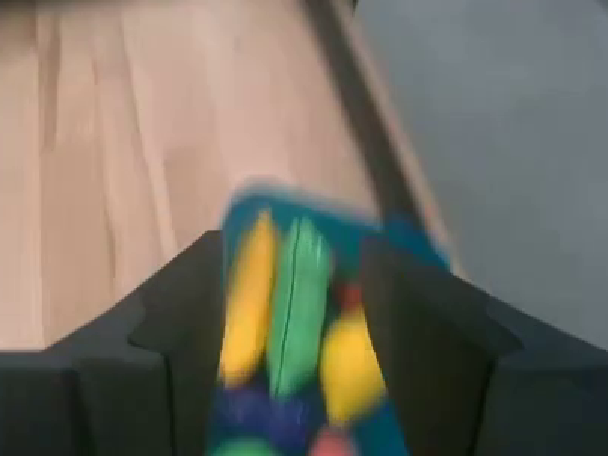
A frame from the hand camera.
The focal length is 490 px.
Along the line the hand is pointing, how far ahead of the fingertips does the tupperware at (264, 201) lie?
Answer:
roughly 17.6 centimetres
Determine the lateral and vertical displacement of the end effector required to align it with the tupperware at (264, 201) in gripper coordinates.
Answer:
right: 0.1 centimetres; down: 5.7 centimetres
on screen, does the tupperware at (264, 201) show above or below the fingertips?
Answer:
above
